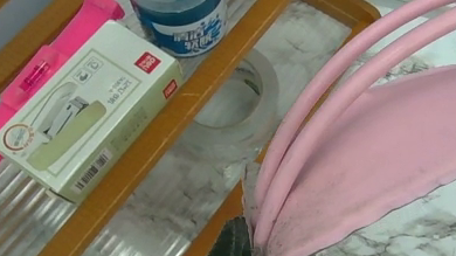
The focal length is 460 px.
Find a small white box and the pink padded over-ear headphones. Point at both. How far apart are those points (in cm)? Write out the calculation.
Small white box: pixel (74, 128), depth ≈ 27.7 cm
Pink padded over-ear headphones: pixel (381, 145), depth ≈ 11.2 cm
Offset in the image plane ≈ 15.5 cm
Depth offset = 27.7 − 11.2 = 16.5 cm
Distance = √(offset in the image plane² + depth offset²) = √(15.5² + 16.5²) = 22.6 cm
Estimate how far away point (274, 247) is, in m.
0.107
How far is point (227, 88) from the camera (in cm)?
45.4
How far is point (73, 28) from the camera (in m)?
0.327
